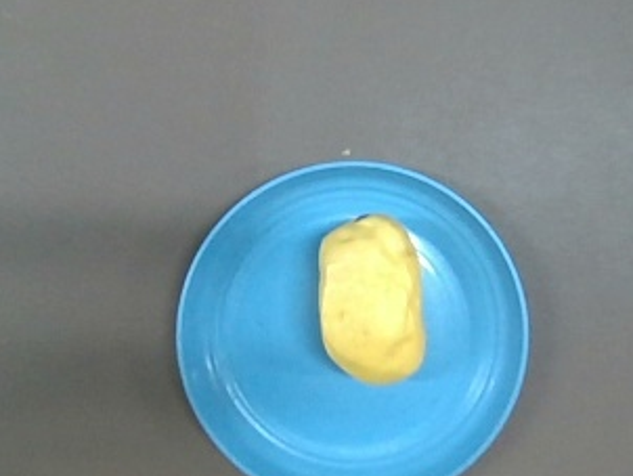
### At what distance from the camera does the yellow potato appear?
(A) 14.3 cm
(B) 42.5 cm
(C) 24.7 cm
B

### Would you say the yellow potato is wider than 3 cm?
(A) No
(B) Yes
B

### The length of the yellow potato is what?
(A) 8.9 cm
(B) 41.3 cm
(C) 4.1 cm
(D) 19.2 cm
A

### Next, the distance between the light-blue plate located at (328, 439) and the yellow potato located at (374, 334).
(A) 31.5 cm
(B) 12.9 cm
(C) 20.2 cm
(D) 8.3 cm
D

